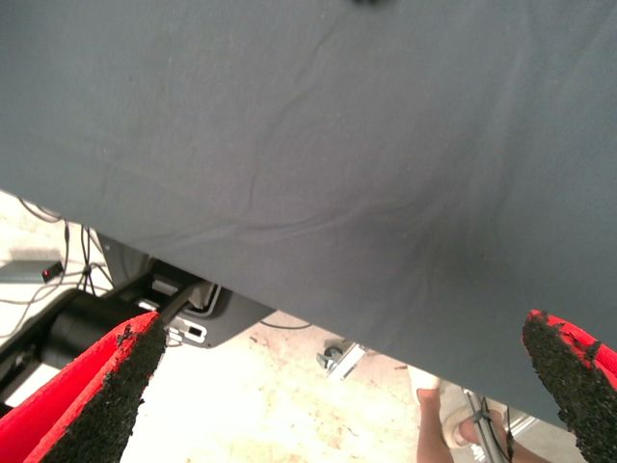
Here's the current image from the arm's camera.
- Of the two, the spot at (388, 419) and the spot at (51, 62), which is closest to the camera?
- the spot at (51, 62)
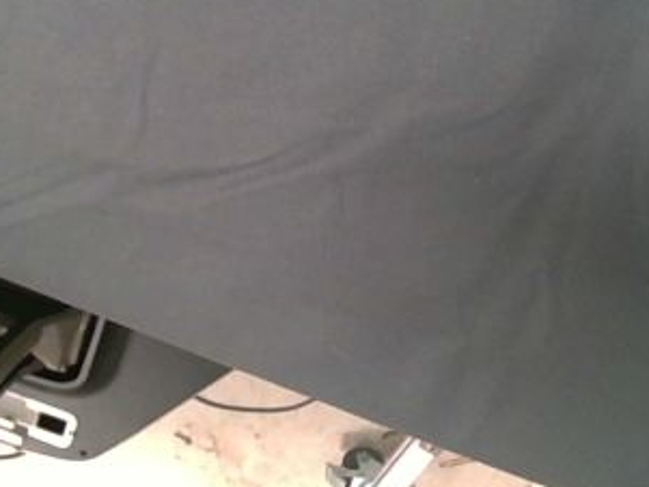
- Of the two, the spot at (374, 272) and the spot at (242, 479), which is closest to the camera?
- the spot at (374, 272)
